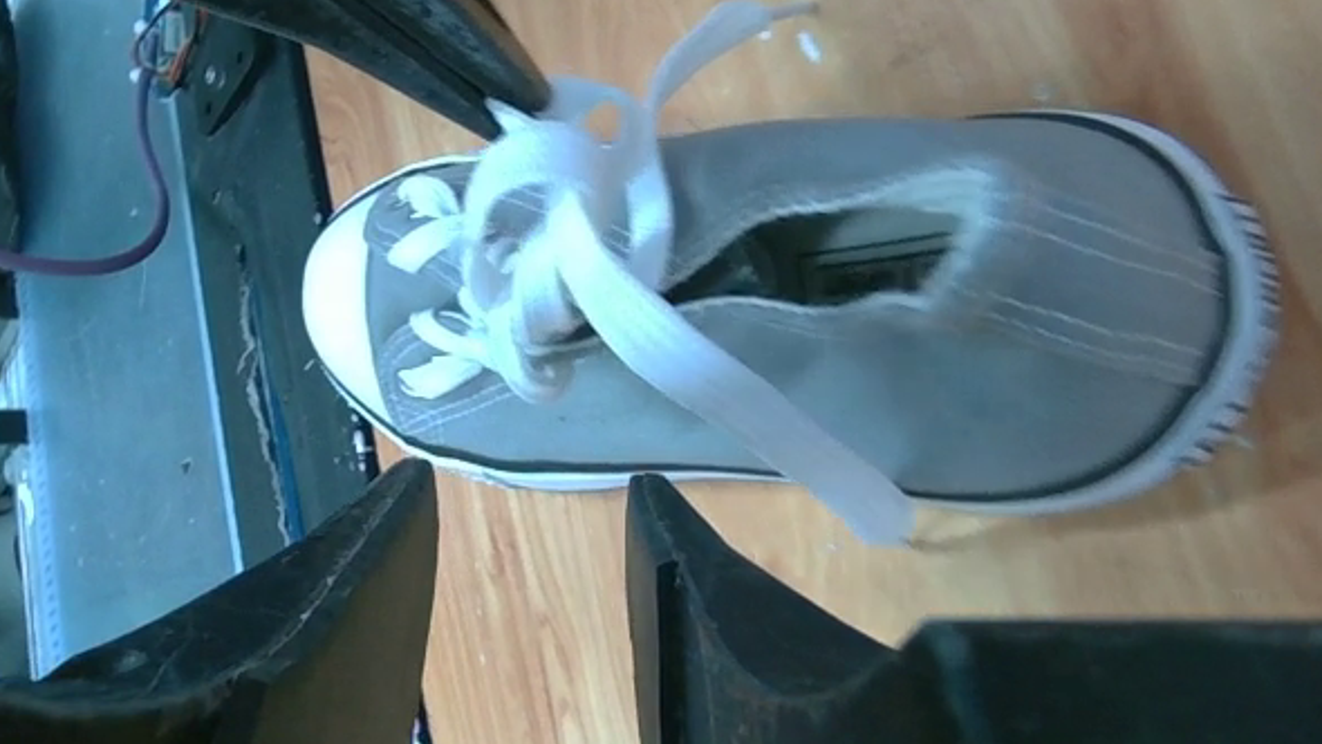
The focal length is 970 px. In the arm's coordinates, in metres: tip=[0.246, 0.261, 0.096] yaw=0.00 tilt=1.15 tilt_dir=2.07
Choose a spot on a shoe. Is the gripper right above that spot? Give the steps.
Shoe: pixel (888, 312)
Going straight down, the gripper lands at: (831, 464)
Offset right in the image ≈ 0.050 m
Offset up in the image ≈ 0.024 m
Image right, in the arm's axes = (cos(yaw), sin(yaw)) = (cos(0.00), sin(0.00)) = (1.000, 0.000)
Image up, in the arm's axes = (-sin(yaw), cos(yaw)) = (0.000, 1.000)
Move = offset right × image right + offset up × image up = 0.050 × (1.000, 0.000) + 0.024 × (0.000, 1.000) = (0.050, 0.024) m
Target = tip + move = (0.246, 0.261) + (0.050, 0.024) = (0.296, 0.285) m
Distance to move = √(0.050² + 0.024²) = 0.055 m
Lined up (within 0.02 m)? 0.055 ≥ 0.02, so no
